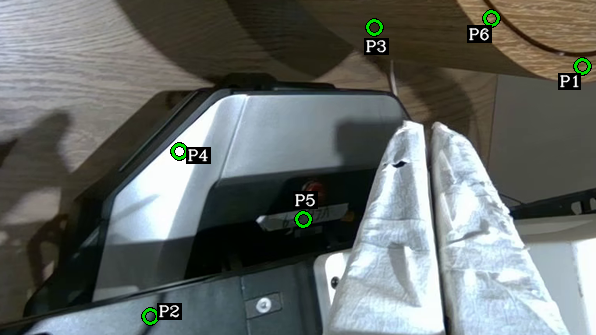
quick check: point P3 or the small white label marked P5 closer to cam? point P3
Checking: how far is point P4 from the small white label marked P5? 22.1 cm
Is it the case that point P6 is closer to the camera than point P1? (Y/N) Y
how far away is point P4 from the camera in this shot 58.4 cm
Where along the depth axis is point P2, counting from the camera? 37.0 cm
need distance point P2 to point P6 29.6 cm
